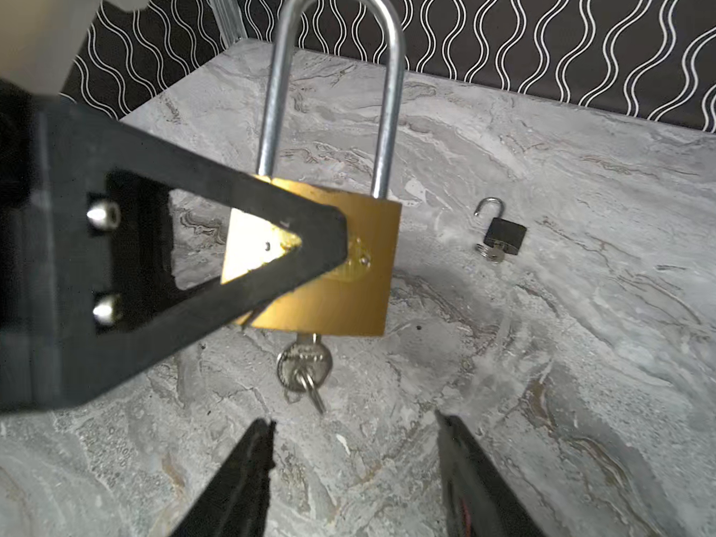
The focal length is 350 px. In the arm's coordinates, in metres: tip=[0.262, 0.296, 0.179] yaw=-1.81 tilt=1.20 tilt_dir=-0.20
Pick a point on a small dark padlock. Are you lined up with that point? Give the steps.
Small dark padlock: at (505, 234)
Spot straight below the gripper: (376, 516)
Offset right in the picture ≈ 0.130 m
Offset up in the picture ≈ 0.196 m
Picture right, in the arm's axes = (cos(yaw), sin(yaw)) = (cos(-1.81), sin(-1.81)) = (-0.237, -0.972)
Picture up, in the arm's axes = (-sin(yaw), cos(yaw)) = (0.972, -0.237)
Move = offset right × picture right + offset up × picture up = 0.130 × (-0.237, -0.972) + 0.196 × (0.972, -0.237) = (0.160, -0.173) m
Goal = tip + move = (0.262, 0.296) + (0.160, -0.173) = (0.422, 0.123) m
Length of the move = √(0.160² + (-0.173)²) = 0.236 m
Lined up (within 0.02 m)? 0.236 ≥ 0.02, so no
